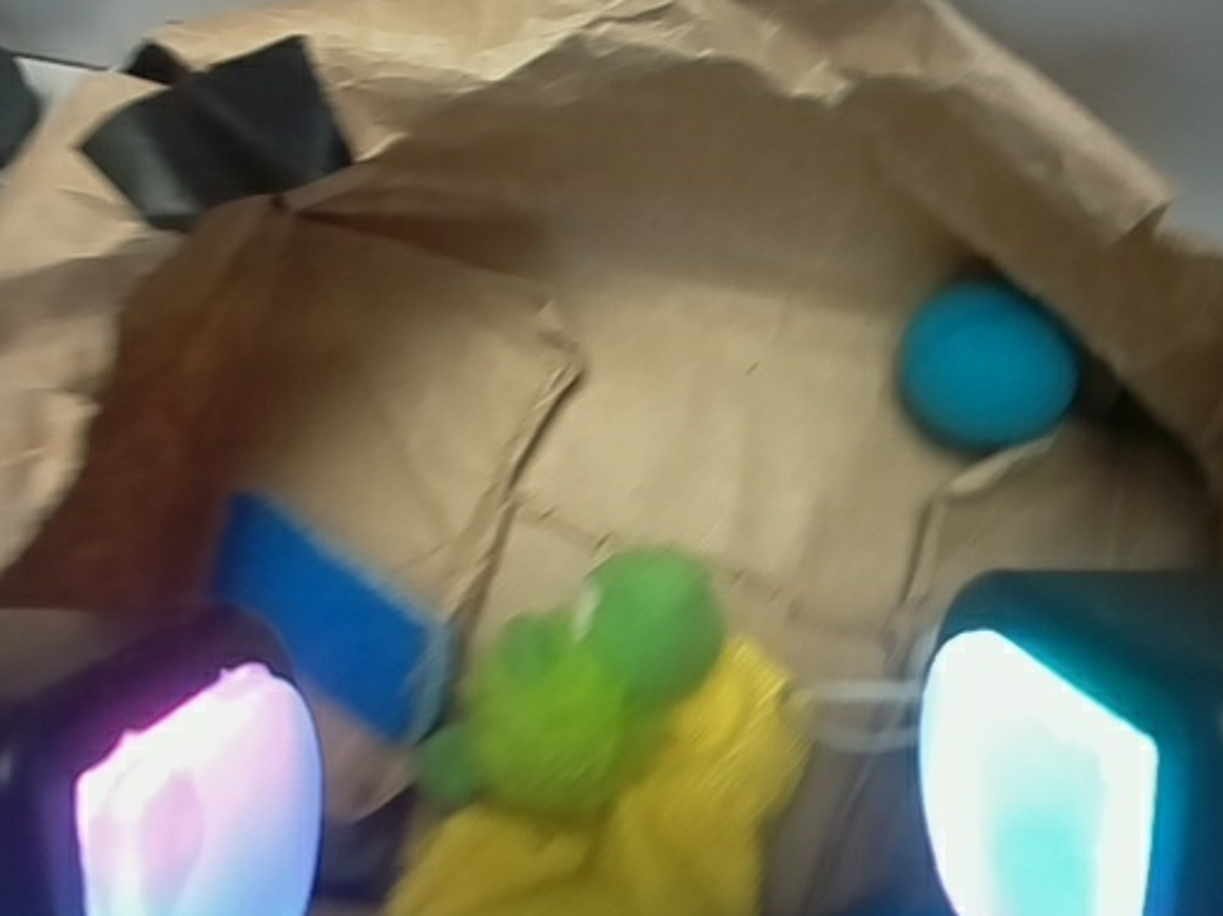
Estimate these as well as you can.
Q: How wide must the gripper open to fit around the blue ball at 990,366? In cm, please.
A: My estimate is 3.9 cm.
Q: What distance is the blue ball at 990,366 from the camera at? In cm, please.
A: 18.0 cm from the camera.
